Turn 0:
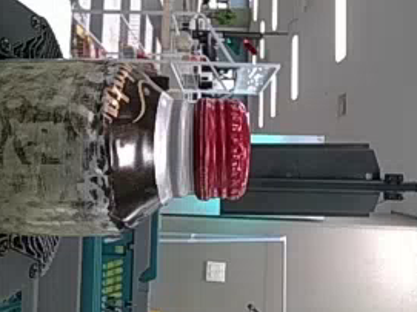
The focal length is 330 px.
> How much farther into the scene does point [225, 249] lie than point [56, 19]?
My estimate is 162 cm.
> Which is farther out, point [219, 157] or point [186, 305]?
The farther one is point [186, 305].
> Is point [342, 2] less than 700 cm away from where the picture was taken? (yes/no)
yes
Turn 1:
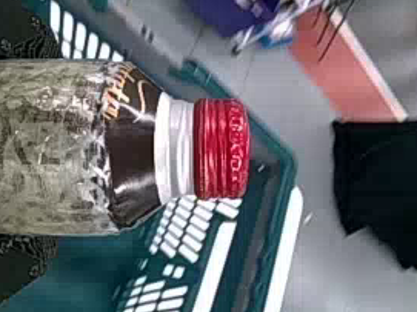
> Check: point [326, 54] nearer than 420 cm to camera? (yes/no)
yes
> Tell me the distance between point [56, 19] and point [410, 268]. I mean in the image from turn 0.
roughly 246 cm
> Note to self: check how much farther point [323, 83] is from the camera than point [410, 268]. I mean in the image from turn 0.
By about 276 cm.
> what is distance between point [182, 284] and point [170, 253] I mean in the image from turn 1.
roughly 6 cm
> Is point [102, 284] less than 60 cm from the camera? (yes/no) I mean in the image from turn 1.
yes
